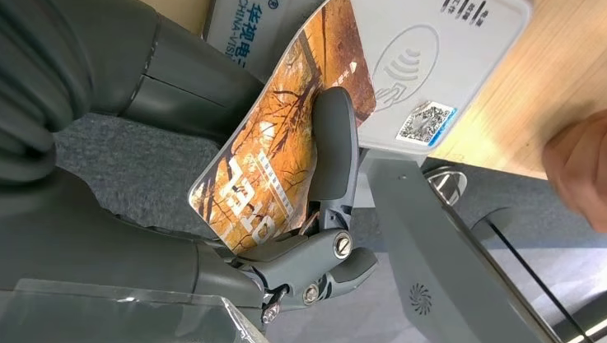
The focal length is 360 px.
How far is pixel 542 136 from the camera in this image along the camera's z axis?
0.22 metres

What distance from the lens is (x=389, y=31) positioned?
112 millimetres

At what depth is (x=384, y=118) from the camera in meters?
0.13

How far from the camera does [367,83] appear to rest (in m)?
0.12
